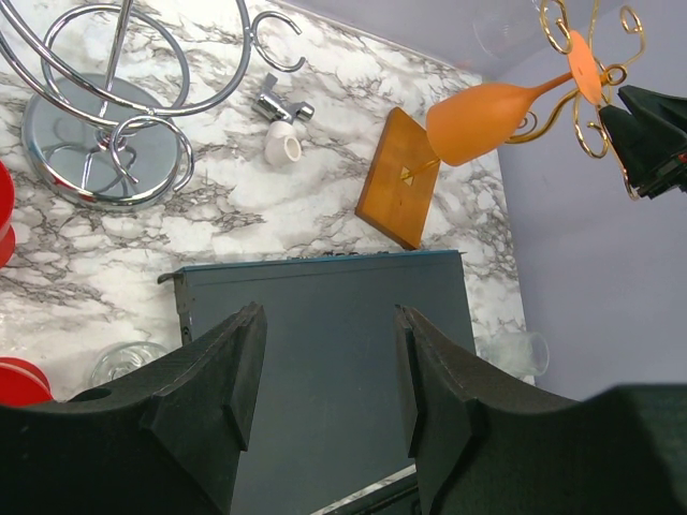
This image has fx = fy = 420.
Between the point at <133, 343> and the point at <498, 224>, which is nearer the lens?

point at <133, 343>

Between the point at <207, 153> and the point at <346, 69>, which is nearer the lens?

point at <207, 153>

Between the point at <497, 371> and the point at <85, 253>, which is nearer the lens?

point at <497, 371>

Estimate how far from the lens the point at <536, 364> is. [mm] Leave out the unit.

670

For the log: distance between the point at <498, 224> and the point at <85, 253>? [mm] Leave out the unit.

718

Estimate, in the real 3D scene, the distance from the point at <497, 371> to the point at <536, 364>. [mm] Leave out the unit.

658

